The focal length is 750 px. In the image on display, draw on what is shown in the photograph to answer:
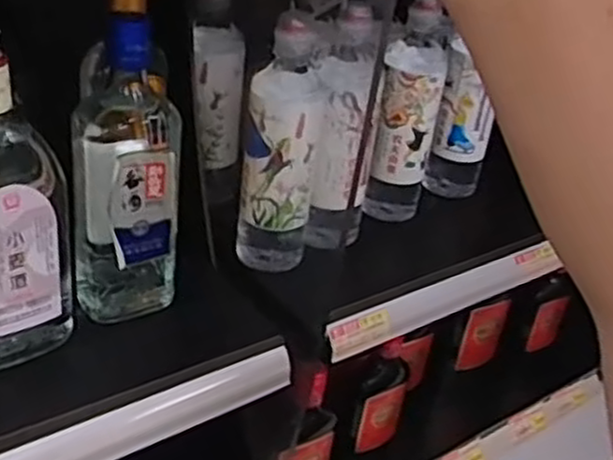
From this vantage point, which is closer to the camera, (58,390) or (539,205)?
(539,205)

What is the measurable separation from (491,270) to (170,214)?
0.949 ft

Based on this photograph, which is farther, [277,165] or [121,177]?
[277,165]

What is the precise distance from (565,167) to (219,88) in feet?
1.575

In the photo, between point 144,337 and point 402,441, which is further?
point 402,441

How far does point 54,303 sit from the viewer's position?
1.740 ft

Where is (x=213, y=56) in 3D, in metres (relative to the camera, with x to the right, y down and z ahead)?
(-0.088, -0.165, 0.703)

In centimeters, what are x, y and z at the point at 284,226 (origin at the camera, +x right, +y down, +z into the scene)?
(-1.9, -0.3, 66.1)

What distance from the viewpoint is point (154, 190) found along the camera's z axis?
0.541 meters

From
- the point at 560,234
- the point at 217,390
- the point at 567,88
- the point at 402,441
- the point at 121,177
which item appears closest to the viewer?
the point at 567,88

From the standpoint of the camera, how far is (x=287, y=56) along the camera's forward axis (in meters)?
0.600

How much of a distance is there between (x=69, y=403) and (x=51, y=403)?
0.013 m

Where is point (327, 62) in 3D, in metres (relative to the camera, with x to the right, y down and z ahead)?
(0.019, -0.155, 0.687)

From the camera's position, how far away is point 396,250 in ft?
2.864

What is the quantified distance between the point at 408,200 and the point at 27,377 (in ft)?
1.458

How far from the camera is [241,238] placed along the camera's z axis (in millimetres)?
710

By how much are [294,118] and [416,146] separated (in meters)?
0.189

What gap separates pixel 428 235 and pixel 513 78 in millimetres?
588

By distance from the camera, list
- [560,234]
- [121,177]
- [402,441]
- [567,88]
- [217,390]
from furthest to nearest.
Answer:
[402,441] > [217,390] > [121,177] > [560,234] > [567,88]

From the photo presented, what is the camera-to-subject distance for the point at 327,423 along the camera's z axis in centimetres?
79.0

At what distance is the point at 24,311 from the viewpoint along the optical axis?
519 mm

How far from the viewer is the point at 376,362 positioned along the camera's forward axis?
0.831 meters

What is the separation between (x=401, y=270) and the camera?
0.876 m
